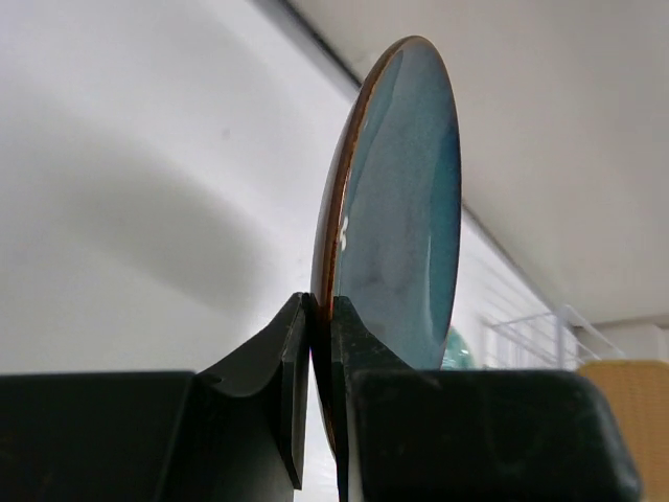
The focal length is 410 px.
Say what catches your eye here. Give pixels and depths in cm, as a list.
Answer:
- plate (402,209): 22.2 cm

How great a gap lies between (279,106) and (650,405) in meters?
0.69

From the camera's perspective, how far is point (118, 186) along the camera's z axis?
288 mm

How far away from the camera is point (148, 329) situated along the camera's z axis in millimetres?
287

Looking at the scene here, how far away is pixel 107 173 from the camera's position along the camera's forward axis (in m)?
0.28

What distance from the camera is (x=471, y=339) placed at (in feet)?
1.93

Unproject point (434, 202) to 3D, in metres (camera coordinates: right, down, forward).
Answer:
(0.059, -0.033, 0.247)

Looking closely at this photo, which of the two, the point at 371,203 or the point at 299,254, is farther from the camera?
the point at 299,254

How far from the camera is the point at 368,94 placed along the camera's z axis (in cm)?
15.2

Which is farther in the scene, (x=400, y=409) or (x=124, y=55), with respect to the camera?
(x=124, y=55)

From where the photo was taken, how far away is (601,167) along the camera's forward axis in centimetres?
54.4

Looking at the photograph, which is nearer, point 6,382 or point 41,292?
point 6,382

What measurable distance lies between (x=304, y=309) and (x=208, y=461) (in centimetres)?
8.4

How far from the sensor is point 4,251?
0.781ft

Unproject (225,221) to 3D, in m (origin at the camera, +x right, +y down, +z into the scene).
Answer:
(-0.094, -0.030, 0.343)

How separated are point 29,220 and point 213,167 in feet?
0.45

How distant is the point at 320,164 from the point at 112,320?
0.824 feet

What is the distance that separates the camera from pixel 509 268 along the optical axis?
28.55 inches
